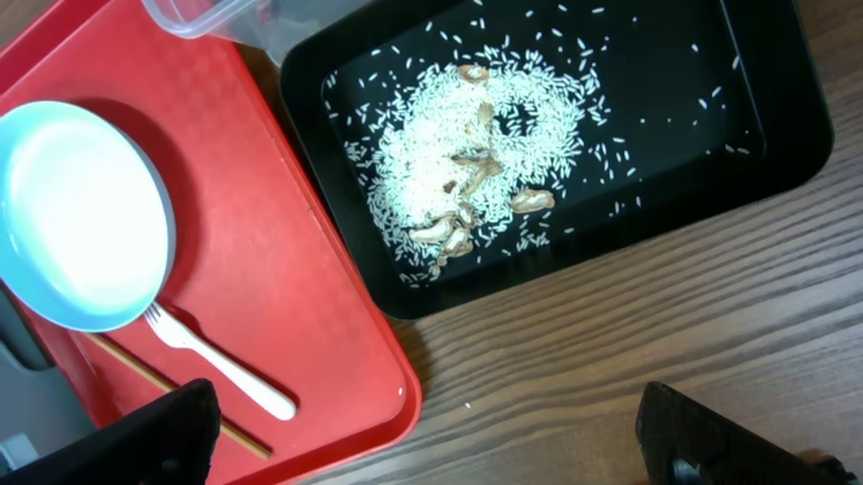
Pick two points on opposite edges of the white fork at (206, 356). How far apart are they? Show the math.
True size ~ 15.3 cm
Opposite edges: (144, 311), (291, 417)
Size in pixels = sqrt((291 - 144)**2 + (417 - 311)**2) = 181 px
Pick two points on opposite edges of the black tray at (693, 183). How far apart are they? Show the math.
True size ~ 28.0 cm
Opposite edges: (319, 186), (800, 22)
Size in pixels = sqrt((800 - 319)**2 + (186 - 22)**2) = 508 px
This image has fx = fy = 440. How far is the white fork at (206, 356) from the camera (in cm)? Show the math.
Distance = focal length * true size / size in pixels = 440 * 15.3 / 181 = 37.2 cm
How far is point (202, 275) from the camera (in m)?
0.35
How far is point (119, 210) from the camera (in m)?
0.35
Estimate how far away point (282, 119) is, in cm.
31.7
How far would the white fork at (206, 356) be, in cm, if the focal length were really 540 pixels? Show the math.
Distance = focal length * true size / size in pixels = 540 * 15.3 / 181 = 45.6 cm
